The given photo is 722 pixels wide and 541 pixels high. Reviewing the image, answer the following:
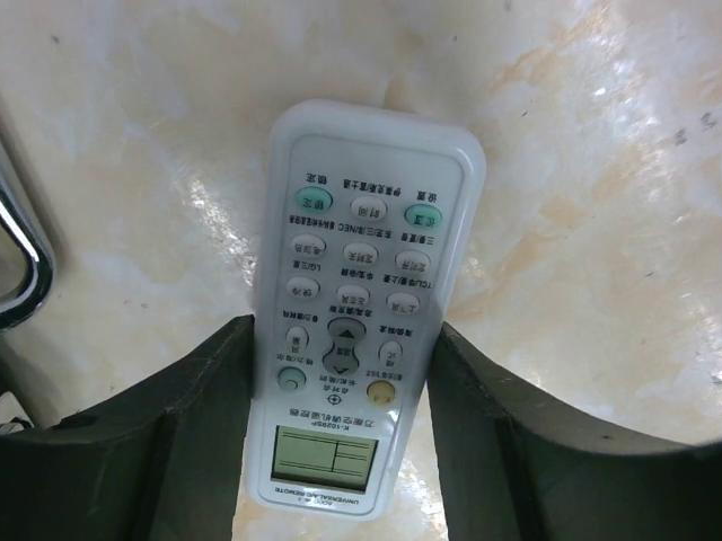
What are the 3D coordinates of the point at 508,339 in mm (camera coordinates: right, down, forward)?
(48, 23, 161)

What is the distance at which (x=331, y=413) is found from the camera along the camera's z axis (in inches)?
5.45

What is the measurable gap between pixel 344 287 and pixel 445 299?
0.025 m

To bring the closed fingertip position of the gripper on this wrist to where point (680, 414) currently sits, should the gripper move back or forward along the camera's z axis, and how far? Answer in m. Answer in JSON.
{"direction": "forward", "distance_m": 0.023}

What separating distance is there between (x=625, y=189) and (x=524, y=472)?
100mm

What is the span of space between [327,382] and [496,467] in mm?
61

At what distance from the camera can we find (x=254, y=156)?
0.447 ft

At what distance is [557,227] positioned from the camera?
0.472 feet

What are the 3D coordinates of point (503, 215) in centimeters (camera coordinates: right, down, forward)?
(4.1, -1.6, 14.3)

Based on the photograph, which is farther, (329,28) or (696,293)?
(696,293)

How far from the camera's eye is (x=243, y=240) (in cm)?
14.7

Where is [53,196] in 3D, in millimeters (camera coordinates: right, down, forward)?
(-93, -22, 142)

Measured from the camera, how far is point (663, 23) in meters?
0.121

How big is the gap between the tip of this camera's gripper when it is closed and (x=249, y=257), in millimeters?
36

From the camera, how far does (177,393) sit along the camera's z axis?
0.087 metres

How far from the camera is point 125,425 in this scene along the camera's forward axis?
0.070 m

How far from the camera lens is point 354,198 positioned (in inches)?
4.38

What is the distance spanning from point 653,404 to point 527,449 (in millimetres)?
131

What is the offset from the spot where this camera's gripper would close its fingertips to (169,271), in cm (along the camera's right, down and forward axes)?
(-5.4, -1.9, 0.3)

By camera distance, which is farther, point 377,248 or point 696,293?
point 696,293

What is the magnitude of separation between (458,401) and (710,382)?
4.45 inches

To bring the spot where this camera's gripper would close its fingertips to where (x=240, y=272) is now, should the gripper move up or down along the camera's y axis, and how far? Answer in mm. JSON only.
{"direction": "up", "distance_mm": 19}

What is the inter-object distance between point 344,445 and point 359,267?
2.31 inches

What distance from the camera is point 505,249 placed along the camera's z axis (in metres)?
0.147
